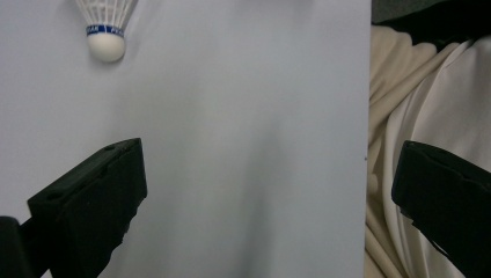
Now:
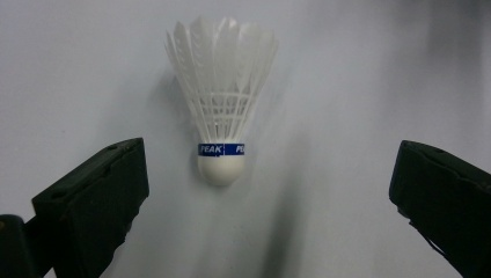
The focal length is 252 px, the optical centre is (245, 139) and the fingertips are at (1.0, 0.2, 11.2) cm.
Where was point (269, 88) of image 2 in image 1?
out of view
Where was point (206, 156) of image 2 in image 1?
[90, 35]
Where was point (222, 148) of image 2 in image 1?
[101, 29]
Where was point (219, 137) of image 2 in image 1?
[97, 20]
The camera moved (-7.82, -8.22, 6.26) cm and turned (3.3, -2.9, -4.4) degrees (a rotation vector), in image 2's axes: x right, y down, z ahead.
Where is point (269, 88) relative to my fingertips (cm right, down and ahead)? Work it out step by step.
Match in image 1: out of view, so can't triangulate
Depth by eye: about 17.0 cm
Right of the camera = (x - centre x) * depth / focal length = (269 - 245) * 17.0 / 252 = 1.6 cm
Down from the camera = (y - centre y) * depth / focal length = (88 - 139) * 17.0 / 252 = -3.4 cm
Offset = (right, down, depth) - fingertips = (1.6, -3.4, 17.0) - (1.0, 0.2, 11.2) = (0.6, -3.6, 5.8) cm
Between the fingers? no
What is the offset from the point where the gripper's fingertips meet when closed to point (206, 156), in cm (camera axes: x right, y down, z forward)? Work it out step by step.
Match in image 1: (90, 35)
Lens distortion: small
With the camera's turn undone = (90, 35) rotated by (-3.3, 2.9, 4.4) degrees = (118, 44)
Shift in y = 44 - 156 = -112 px
Pixels from centre = 44 - 139 = -95 px
Depth = (focal length * move down - pixels from centre * move ahead) / shift = (252 * (-8.22) - (-95) * 6.26) / (-112) = (-2071.44 - (-594.7)) / (-112) = -1476.74 / (-112) = 13.2 cm
Right of the camera = (x - centre x) * depth / focal length = (206 - 245) * 13.2 / 252 = -2.0 cm
Down from the camera = (y - centre y) * depth / focal length = (156 - 139) * 13.2 / 252 = 0.9 cm
Offset = (right, down, depth) - fingertips = (-2.0, 0.9, 13.2) - (1.0, 0.2, 11.2) = (-3.0, 0.7, 2.0) cm
Between the fingers? no
